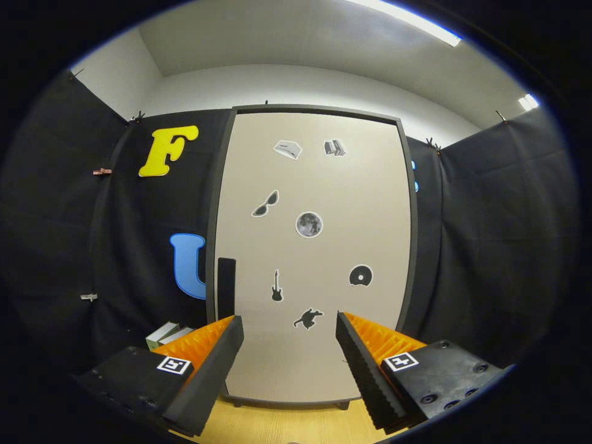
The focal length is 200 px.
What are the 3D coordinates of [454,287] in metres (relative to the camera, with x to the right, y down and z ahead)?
(0.811, 0.368, 0.740)

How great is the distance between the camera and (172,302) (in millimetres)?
673

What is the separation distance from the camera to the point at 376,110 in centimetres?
96.0

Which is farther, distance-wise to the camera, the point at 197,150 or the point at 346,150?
the point at 197,150

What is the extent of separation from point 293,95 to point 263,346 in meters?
1.230

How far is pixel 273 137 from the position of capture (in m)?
0.356

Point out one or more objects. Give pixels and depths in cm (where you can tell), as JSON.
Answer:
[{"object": "cabinet door", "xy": [322, 345], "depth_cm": 30.0}, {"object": "black vertical handle", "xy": [227, 287], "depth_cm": 31.8}, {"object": "light wooden table", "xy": [284, 423]}, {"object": "disc", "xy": [361, 275], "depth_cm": 31.4}, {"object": "guitar", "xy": [275, 288], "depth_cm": 31.7}, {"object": "tall cabinet", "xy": [314, 246], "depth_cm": 32.5}]

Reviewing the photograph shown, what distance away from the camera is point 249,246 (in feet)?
1.071

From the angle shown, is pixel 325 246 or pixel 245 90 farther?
pixel 245 90

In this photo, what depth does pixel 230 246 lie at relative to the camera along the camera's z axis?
0.327m

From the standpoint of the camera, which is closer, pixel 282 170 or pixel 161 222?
pixel 282 170

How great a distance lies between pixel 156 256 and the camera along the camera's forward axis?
695 mm

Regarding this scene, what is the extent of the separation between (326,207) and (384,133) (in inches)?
8.77

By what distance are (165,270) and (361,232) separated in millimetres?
776

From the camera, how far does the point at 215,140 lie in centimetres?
81.2

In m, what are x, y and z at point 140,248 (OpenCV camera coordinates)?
(-0.672, 0.125, 0.679)

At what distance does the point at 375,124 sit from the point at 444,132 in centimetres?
119.2

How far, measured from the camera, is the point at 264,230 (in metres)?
0.330
